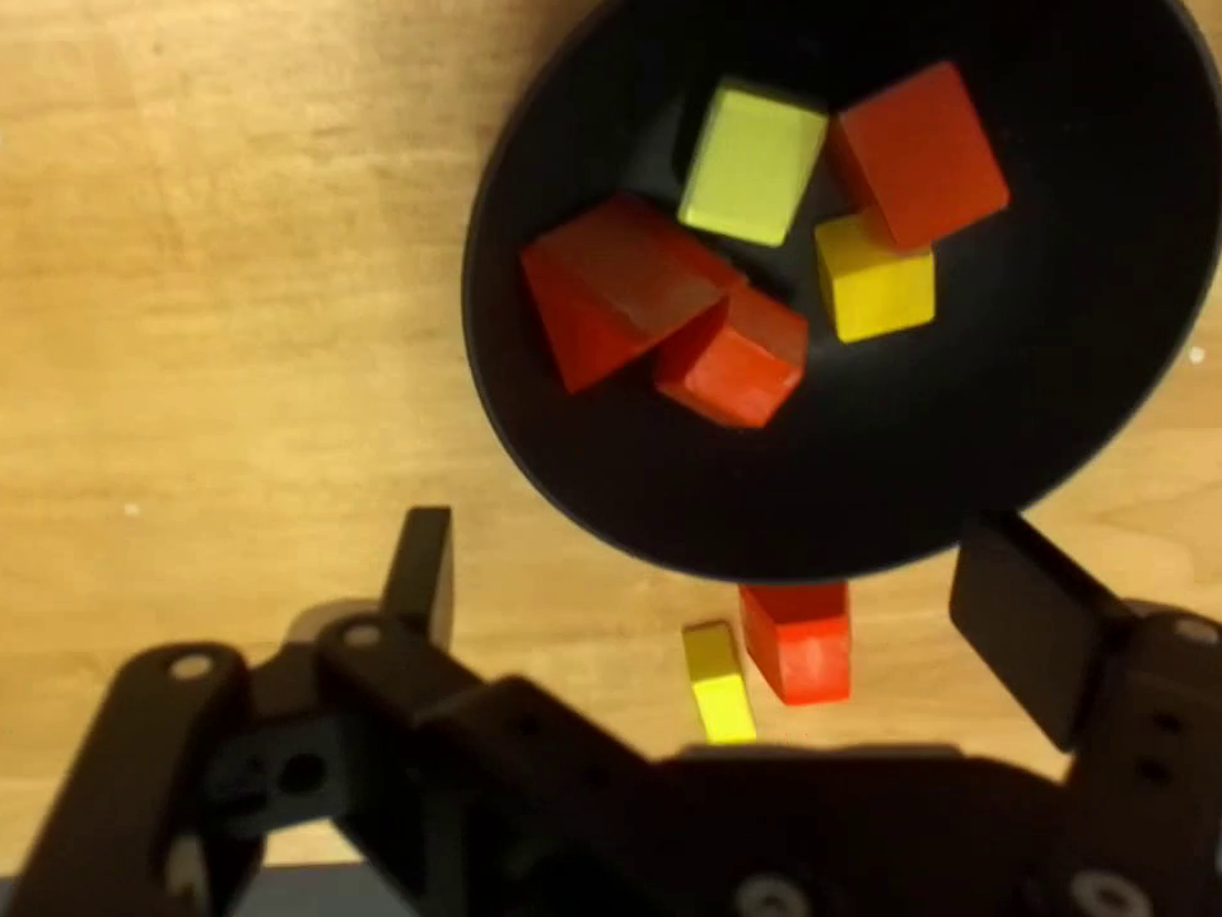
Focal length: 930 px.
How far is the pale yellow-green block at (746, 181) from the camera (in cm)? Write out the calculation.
Actual size ≈ 3.5 cm
Edge pixels: (728, 236), (775, 97)
Size in the image = √((775 - 728)² + (236 - 97)²) = 147 px
Depth = focal length · actual size / size in the image = 930 · 3.5 / 147 = 22.1 cm
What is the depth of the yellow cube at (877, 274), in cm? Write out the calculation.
Actual size ≈ 3.3 cm
Edge pixels: (863, 216), (892, 331)
Size in the image = √((892 - 863)² + (331 - 216)²) = 119 px
Depth = focal length · actual size / size in the image = 930 · 3.3 / 119 = 25.8 cm
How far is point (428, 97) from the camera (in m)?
0.25
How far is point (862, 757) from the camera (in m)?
0.10
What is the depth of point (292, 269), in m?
0.28
